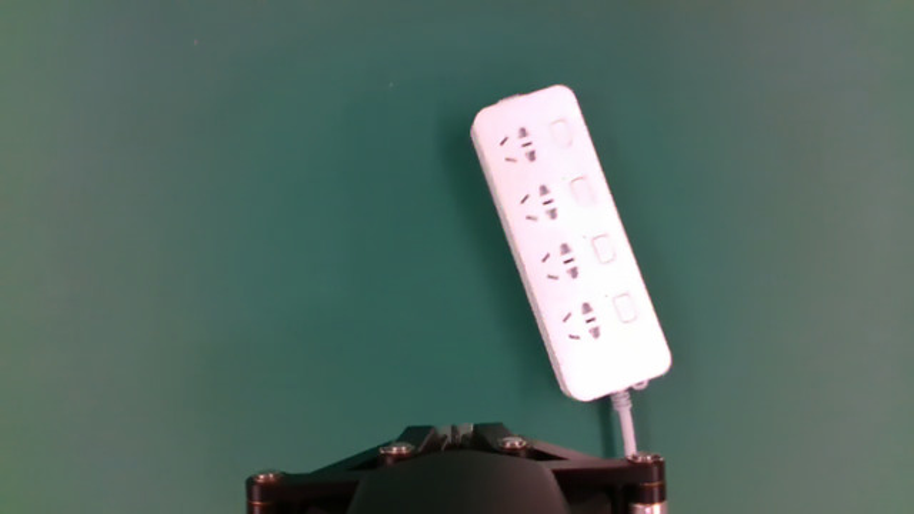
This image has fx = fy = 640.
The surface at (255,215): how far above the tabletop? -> 0 millimeters
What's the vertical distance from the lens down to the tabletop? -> 451 millimeters
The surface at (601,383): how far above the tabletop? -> 28 millimeters
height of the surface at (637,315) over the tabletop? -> 27 millimeters
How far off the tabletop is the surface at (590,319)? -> 28 millimeters
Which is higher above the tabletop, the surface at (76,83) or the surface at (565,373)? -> The surface at (565,373)
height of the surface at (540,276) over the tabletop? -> 28 millimeters
